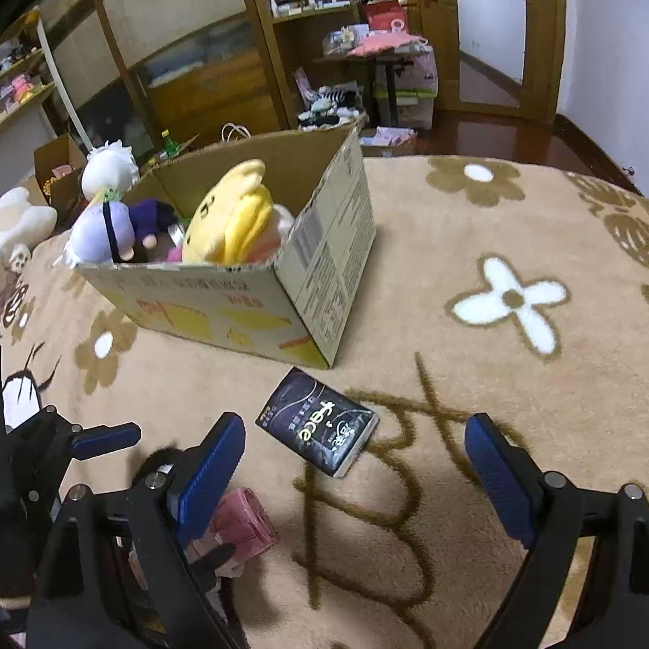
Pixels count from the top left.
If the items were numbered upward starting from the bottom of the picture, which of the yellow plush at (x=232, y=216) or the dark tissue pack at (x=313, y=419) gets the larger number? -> The yellow plush
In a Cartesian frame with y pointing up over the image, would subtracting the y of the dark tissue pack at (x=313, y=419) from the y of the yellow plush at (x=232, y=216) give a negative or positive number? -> Positive
